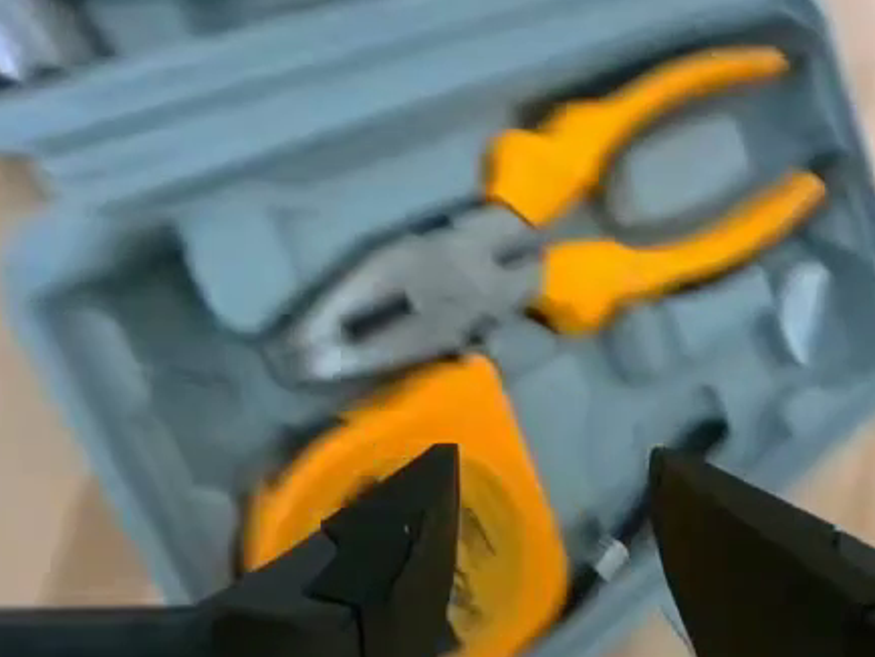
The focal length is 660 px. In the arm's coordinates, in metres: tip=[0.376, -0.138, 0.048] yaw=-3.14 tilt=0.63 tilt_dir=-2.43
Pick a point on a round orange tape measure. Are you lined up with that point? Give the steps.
Round orange tape measure: at (505, 520)
Where the gripper would land if lowered vertically: (487, 458)
Gap right in the picture ≈ 0.005 m
Gap up in the picture ≈ -0.013 m
Picture right, in the arm's axes = (cos(yaw), sin(yaw)) = (cos(-3.14), sin(-3.14)) = (-1.000, -0.002)
Picture up, in the arm's axes = (-sin(yaw), cos(yaw)) = (0.002, -1.000)
Move = gap right × picture right + gap up × picture up = 0.005 × (-1.000, -0.002) + (-0.013) × (0.002, -1.000) = (-0.005, 0.013) m
New position = tip + move = (0.376, -0.138) + (-0.005, 0.013) = (0.371, -0.125) m
Length of the move = √((-0.005)² + 0.013²) = 0.014 m
Lined up (within 0.02 m)? 0.014 < 0.02, so yes
